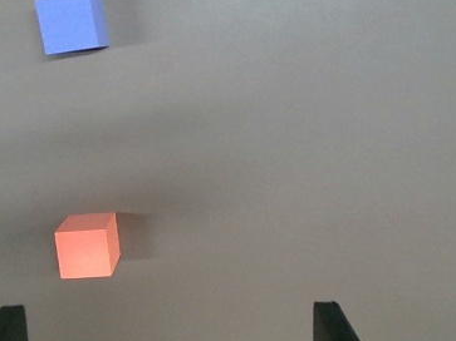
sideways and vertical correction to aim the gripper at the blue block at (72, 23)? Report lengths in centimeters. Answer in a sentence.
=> The planar move that aligns the end effector with the blue block at (72, 23) is 12.6 cm left and 13.7 cm up.
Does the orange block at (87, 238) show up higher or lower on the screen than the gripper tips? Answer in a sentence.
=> In the image, the orange block at (87, 238) appears higher than the gripper tips.
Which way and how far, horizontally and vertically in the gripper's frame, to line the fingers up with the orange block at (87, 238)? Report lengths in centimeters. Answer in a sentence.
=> In the tool frame, pointing the fingers straight at the orange block at (87, 238) calls for a shift of 12.2 cm left and 11.0 cm down.
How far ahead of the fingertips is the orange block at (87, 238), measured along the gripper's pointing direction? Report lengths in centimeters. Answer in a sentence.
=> The forward offset of the orange block at (87, 238) from the gripper's fingertips along the gripper's axis is 40.0 cm.
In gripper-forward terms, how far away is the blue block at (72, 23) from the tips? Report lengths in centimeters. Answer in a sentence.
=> Along the tool axis, the blue block at (72, 23) sits beyond the tool tip by 37.7 cm.
